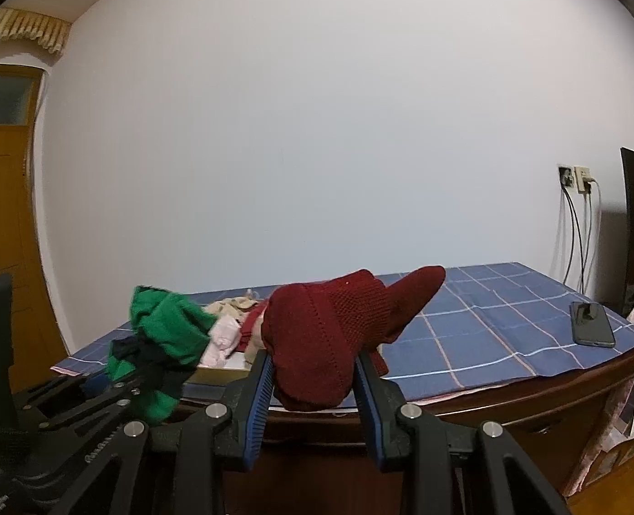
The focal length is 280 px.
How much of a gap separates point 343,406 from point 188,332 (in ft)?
0.55

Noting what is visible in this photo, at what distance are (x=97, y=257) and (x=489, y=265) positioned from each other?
1.44 m

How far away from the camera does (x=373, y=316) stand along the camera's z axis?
4.23 inches

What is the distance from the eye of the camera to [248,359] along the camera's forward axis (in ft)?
1.08

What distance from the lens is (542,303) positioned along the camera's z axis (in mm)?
376

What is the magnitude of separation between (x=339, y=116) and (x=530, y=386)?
2.355 feet

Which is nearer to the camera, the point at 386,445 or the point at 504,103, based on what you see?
the point at 386,445

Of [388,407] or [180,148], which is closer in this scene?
[388,407]

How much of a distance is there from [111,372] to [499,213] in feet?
2.85

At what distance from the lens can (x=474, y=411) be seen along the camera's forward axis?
210 mm

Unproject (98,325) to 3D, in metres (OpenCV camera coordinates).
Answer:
(-1.046, 0.296, 1.010)

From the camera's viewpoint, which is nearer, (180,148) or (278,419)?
(278,419)

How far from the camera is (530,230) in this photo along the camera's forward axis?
0.65 meters

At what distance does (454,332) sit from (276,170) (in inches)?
23.85

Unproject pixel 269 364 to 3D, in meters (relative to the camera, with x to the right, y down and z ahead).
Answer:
(-0.019, 0.042, 0.103)

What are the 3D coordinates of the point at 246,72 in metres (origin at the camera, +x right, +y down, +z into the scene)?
(-0.202, -0.559, 0.686)

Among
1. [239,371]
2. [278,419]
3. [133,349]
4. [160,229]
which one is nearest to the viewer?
[133,349]

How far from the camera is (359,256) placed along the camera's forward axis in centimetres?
76.2

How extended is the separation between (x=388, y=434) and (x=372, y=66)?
826 millimetres

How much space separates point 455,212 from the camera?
69.1 cm

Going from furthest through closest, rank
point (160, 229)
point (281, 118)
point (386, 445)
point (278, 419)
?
point (160, 229) → point (281, 118) → point (278, 419) → point (386, 445)

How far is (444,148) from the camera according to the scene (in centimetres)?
66.0

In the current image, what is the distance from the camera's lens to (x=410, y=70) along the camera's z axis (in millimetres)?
621
